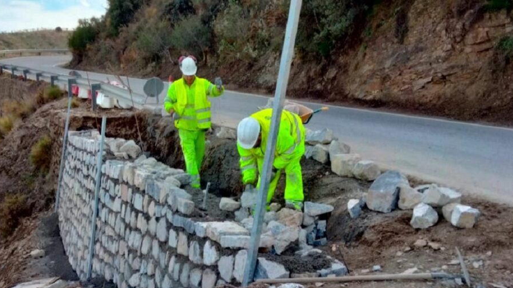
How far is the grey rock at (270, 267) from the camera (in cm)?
441.0
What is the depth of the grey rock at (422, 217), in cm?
485.2
